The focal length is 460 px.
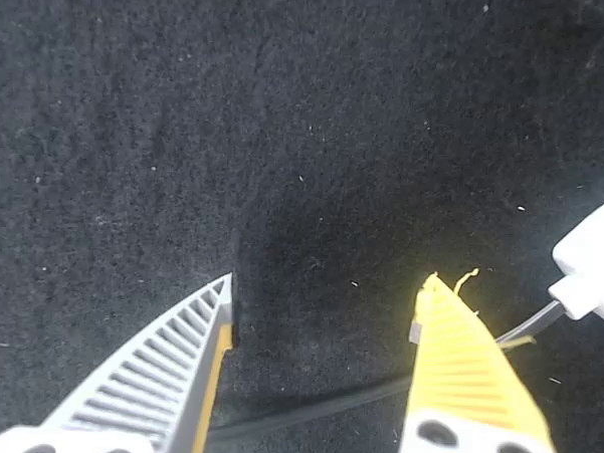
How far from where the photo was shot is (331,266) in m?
0.137

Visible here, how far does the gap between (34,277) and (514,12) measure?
0.154 m

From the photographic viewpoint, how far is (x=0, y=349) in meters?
0.135

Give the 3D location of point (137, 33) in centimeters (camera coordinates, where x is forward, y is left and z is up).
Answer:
(12.1, 4.4, 5.2)

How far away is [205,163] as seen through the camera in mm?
129

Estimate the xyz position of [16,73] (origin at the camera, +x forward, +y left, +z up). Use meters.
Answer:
(0.121, 0.077, 0.041)

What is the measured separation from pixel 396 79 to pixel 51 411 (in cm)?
14.4

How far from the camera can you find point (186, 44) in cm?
12.2

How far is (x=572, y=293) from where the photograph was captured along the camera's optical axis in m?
0.136

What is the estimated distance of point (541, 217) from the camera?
5.43 inches

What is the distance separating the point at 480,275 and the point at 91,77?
12.5cm

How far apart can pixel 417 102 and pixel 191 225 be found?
2.87 inches

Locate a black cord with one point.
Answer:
(306,412)

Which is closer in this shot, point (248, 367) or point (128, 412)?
point (128, 412)

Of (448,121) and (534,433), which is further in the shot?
(448,121)

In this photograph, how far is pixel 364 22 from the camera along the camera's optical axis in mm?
124

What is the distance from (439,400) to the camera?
0.085 metres
